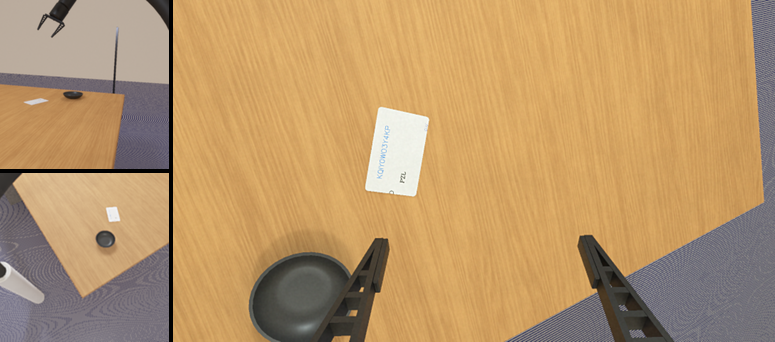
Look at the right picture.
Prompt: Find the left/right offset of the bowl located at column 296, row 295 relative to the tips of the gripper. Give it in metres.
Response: 0.172 m to the left to line up with the bowl located at column 296, row 295.

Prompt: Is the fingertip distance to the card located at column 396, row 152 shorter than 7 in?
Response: No.

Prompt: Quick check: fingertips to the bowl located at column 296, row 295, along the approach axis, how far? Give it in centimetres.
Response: The bowl located at column 296, row 295 is 13.7 cm ahead.

